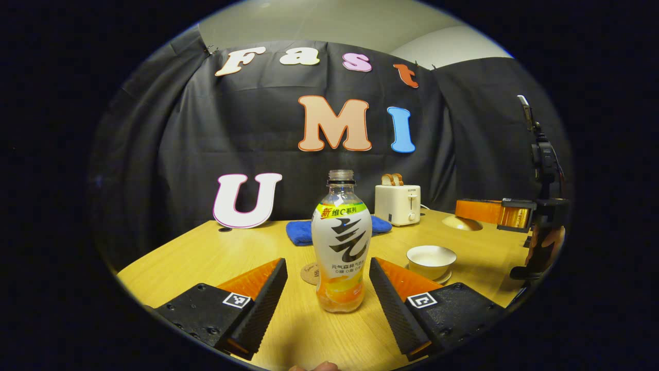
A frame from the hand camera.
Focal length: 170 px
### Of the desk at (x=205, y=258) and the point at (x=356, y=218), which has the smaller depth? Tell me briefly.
The point at (x=356, y=218) is closer to the camera.

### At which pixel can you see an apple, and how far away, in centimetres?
I can't see the apple here.

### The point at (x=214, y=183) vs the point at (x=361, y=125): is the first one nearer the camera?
yes

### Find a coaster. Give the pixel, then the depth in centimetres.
(x=310, y=273), 25.7 centimeters

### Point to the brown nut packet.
I'd need a view that shows the brown nut packet, and this one doesn't.

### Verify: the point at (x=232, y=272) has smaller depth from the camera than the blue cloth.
yes

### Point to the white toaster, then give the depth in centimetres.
(x=396, y=204), 46.7 centimeters

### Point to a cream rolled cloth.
I don't see any cream rolled cloth in this image.

